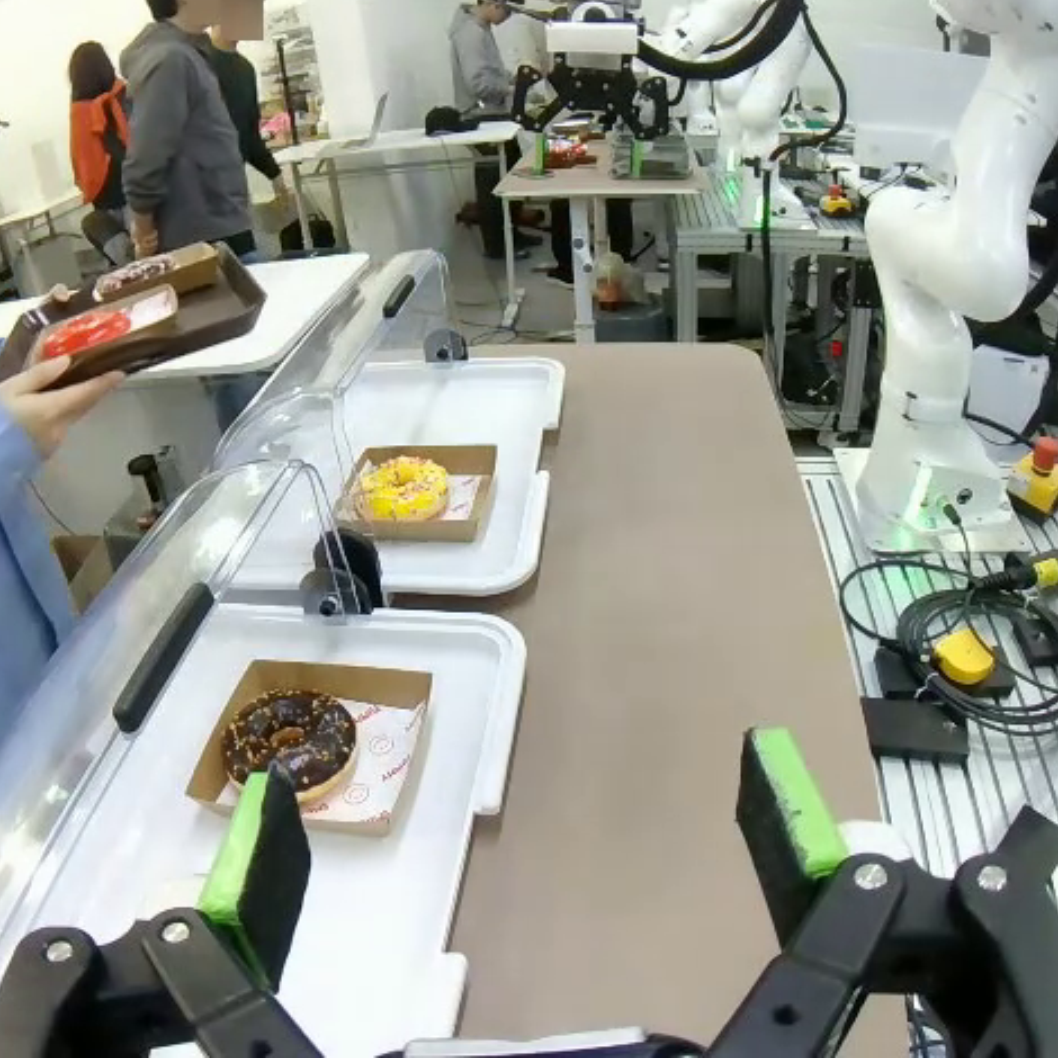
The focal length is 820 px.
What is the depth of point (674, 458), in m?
0.83
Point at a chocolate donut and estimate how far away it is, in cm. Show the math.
Location: (298, 730)
Edge pixels: (223, 745), (354, 745)
Size in pixels = 354 - 223 = 131 px
Real size ~ 9.0 cm
Distance from the camera = focal length * real size / size in pixels = 820 * 9.0 / 131 = 56.3 cm
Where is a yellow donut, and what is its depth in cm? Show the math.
Location: (408, 489)
Edge pixels: (361, 489), (449, 489)
Size in pixels = 449 - 361 = 88 px
Real size ~ 8.4 cm
Distance from the camera = focal length * real size / size in pixels = 820 * 8.4 / 88 = 78.3 cm
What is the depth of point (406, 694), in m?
0.58
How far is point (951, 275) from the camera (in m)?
0.68
